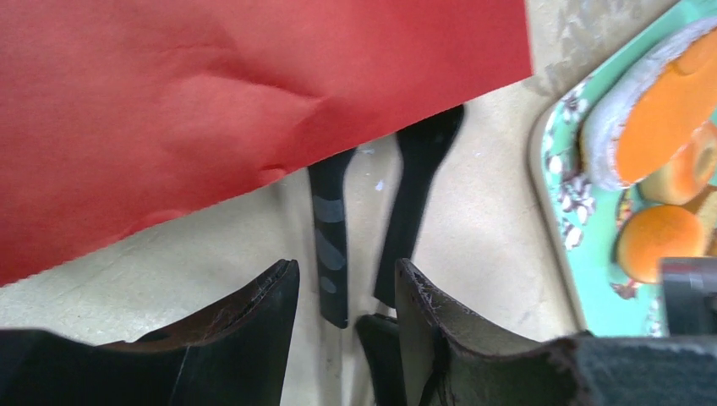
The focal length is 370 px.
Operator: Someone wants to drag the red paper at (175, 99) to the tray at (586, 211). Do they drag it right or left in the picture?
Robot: right
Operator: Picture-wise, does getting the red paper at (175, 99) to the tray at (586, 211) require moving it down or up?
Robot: down
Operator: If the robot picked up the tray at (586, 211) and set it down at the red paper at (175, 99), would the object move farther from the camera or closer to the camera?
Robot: closer
